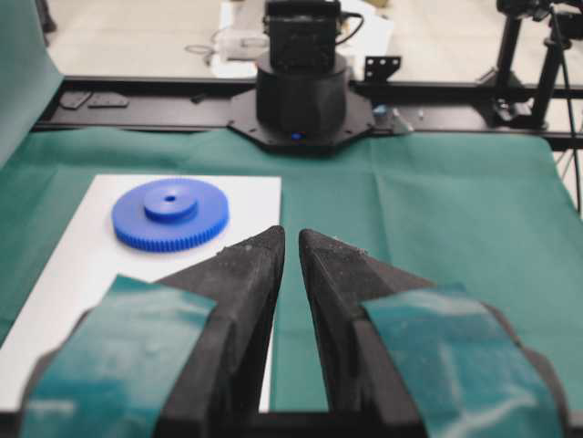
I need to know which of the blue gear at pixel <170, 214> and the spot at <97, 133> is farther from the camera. spot at <97, 133>
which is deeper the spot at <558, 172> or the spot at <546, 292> spot at <558, 172>
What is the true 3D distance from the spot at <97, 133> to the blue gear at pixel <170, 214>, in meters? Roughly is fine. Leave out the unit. 0.26
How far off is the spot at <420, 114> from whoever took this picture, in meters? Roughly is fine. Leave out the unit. 0.89
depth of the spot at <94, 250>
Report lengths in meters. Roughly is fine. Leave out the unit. 0.58
